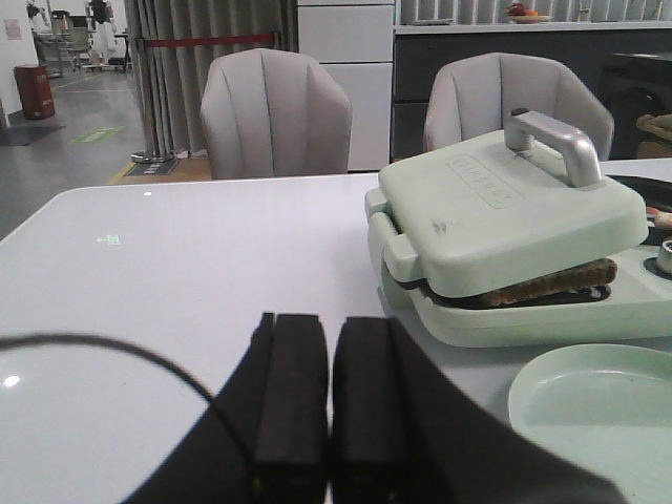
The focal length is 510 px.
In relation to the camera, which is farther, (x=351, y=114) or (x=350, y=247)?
(x=351, y=114)

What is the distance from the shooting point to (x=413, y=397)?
0.268 ft

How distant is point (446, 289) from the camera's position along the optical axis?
37.4 centimetres

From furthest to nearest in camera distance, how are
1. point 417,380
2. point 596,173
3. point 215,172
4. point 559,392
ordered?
point 215,172 > point 596,173 > point 559,392 > point 417,380

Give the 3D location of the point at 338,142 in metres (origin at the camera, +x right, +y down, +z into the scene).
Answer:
(0.006, -0.284, 1.686)

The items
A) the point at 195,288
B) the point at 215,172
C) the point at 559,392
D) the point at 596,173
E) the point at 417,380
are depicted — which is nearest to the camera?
the point at 417,380

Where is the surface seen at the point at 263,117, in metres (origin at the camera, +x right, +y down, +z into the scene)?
(-0.243, -0.368, 1.696)

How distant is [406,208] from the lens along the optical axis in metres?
0.466

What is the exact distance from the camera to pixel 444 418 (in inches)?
2.96

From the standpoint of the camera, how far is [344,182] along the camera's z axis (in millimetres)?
872

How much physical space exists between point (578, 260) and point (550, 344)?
0.079 m

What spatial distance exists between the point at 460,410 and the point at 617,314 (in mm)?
369

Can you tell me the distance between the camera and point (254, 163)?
1702 millimetres

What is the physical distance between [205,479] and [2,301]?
556mm

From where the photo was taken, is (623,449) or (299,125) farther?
(299,125)

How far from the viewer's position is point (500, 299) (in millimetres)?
379

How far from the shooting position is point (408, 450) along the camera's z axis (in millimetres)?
78

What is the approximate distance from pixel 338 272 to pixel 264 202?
0.851 feet

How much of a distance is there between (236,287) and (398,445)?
1.556ft

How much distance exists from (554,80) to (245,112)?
91.5 cm

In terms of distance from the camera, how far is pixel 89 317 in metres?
0.489

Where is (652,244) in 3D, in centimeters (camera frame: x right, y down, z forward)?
(28.8, 1.4, 47.4)

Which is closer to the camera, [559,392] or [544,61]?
[559,392]
